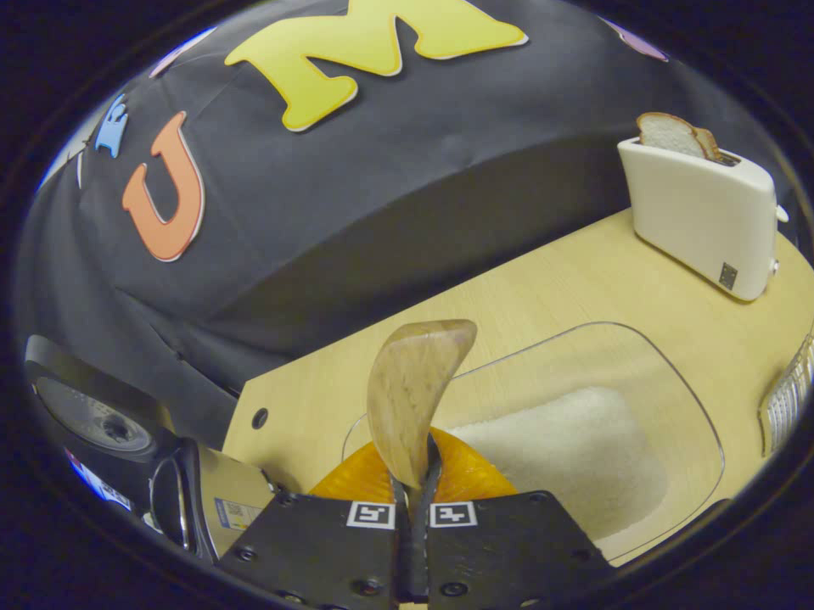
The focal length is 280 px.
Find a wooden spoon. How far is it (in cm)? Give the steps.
Pixel: (423, 352)
Edges: (367, 388), (435, 411)
Size in the image = √((435 - 367)² + (411 - 388)²) = 72 px
Real size ≈ 2.5 cm
Depth = focal length · real size / size in the image = 280 · 2.5 / 72 = 9.7 cm
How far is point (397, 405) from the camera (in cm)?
9.2
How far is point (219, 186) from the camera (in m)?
0.318
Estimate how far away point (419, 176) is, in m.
0.307
